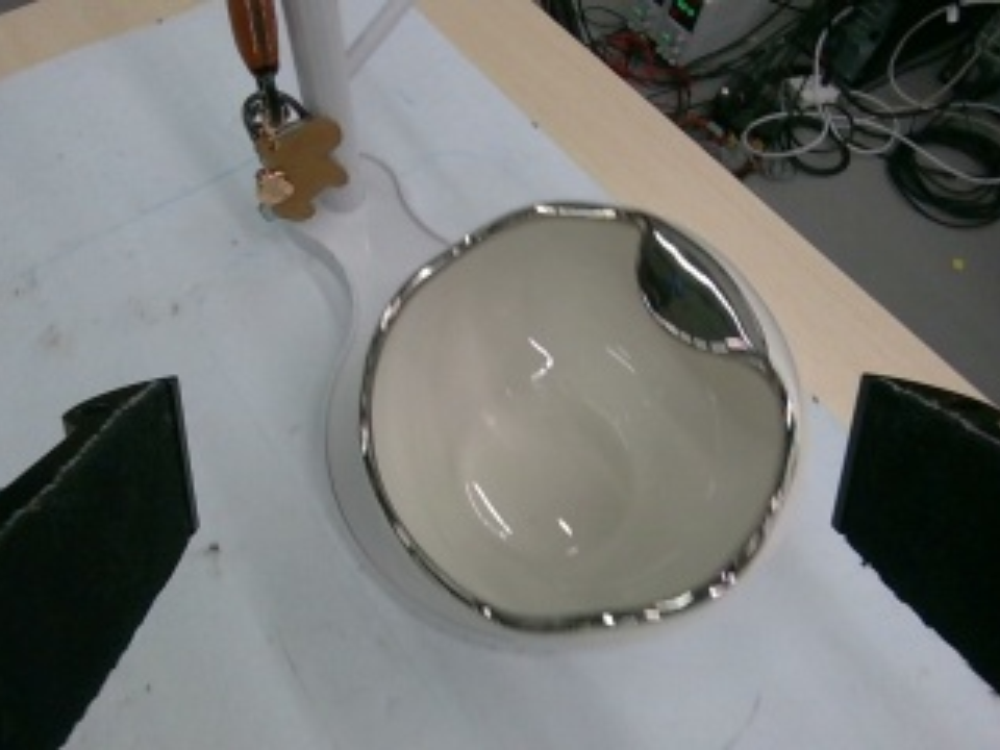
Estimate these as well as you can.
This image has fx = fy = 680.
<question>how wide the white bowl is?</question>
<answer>4.8 in</answer>
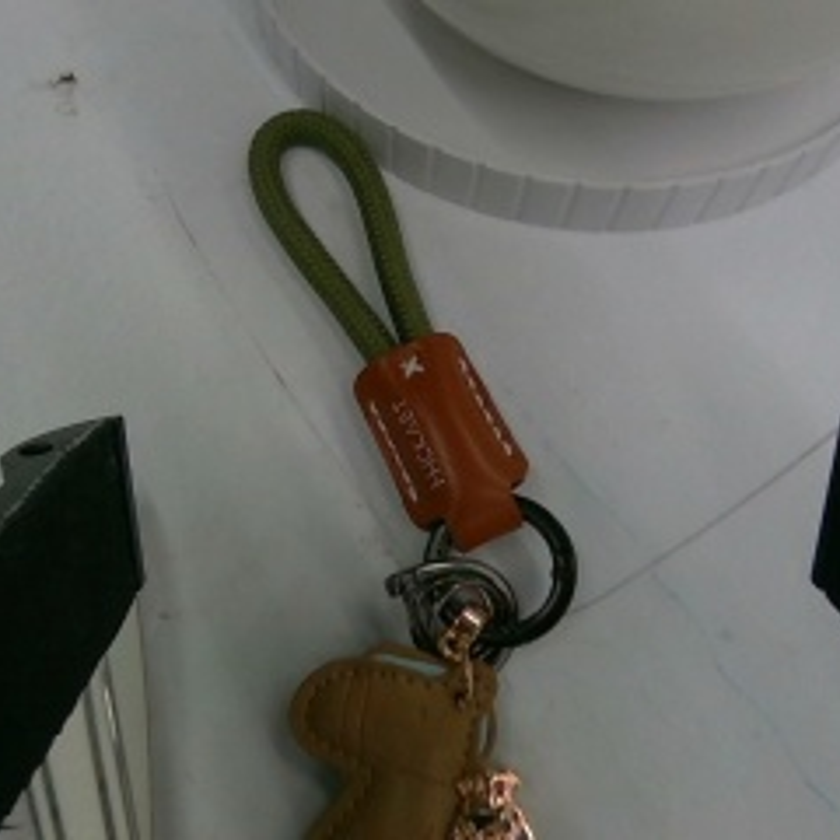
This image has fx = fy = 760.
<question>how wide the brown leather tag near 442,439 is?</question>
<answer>0.9 in</answer>
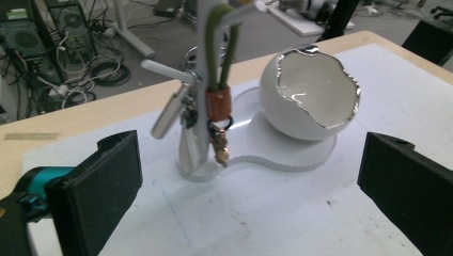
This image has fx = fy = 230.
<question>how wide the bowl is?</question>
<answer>4.8 in</answer>
